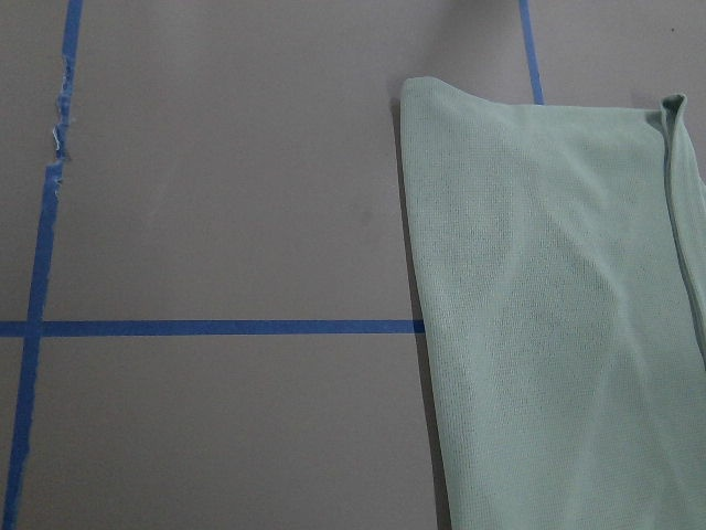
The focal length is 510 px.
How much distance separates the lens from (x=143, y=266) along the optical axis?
13.67 inches

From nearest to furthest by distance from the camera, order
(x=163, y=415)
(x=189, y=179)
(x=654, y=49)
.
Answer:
(x=163, y=415) < (x=189, y=179) < (x=654, y=49)

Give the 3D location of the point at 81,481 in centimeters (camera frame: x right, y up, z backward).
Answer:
(-16.2, -12.7, -30.5)

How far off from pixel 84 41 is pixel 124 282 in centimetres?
18.9

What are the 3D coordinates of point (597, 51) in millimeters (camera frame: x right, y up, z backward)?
(243, 216, -511)

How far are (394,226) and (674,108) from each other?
0.330m

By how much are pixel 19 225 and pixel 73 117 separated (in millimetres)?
87

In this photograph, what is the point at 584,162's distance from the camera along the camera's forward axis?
0.465 metres

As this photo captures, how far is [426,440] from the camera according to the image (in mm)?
362

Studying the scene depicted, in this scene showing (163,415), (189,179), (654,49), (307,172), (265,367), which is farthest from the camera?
(654,49)

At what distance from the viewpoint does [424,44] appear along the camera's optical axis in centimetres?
45.9

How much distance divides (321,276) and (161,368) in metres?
0.124

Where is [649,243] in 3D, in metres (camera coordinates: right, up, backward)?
(0.264, 0.022, -0.458)

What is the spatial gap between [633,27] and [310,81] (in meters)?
0.361

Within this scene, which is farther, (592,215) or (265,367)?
(592,215)

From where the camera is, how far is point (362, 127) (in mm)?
420

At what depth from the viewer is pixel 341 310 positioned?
1.220 feet

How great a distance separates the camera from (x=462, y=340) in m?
0.385

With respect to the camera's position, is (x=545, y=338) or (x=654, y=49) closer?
(x=545, y=338)

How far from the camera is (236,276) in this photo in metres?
0.360

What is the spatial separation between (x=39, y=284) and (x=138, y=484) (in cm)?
14.1

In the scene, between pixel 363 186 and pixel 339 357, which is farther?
pixel 363 186

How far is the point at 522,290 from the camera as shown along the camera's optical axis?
0.411 meters
